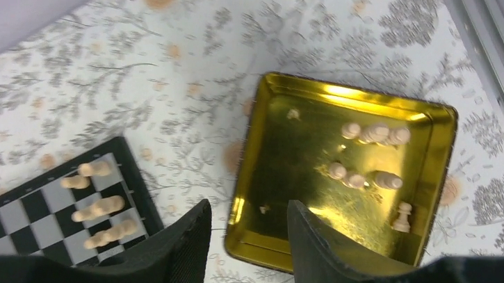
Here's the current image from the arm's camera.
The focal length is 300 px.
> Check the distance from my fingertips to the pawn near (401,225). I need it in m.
0.199
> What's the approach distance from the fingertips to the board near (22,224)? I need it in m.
0.090
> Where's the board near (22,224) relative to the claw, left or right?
left
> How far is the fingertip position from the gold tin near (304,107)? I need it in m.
0.184
